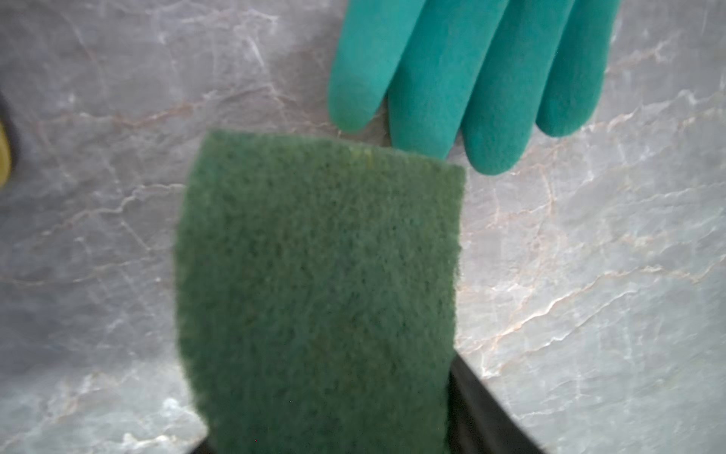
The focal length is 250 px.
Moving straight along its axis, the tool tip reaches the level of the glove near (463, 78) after 2.6 centimeters.
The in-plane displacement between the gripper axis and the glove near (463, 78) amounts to 3.0 centimeters to the right and 8.9 centimeters up.
